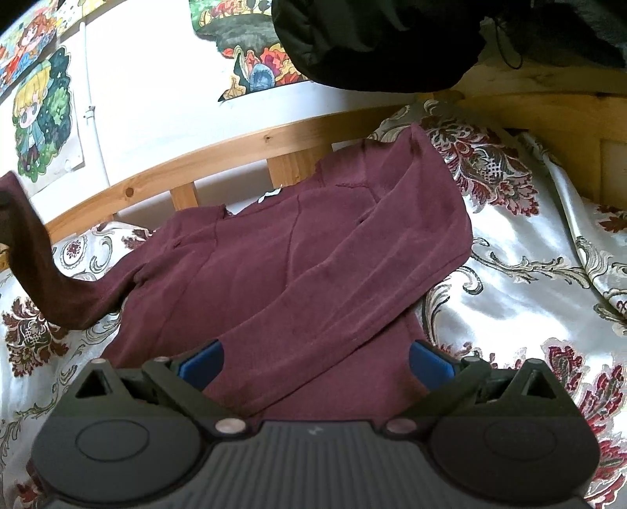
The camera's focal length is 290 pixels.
[INFO] the wooden bed rail at pixel (x=235, y=157) camera distance: 47.7 centimetres
[INFO] the surface at (x=211, y=113) depth value: 49.6 centimetres
[INFO] sensor-to-surface at (x=493, y=247) distance: 22.5 centimetres
[INFO] depth reading for the patterned bedspread at pixel (x=521, y=251): 21.1 centimetres
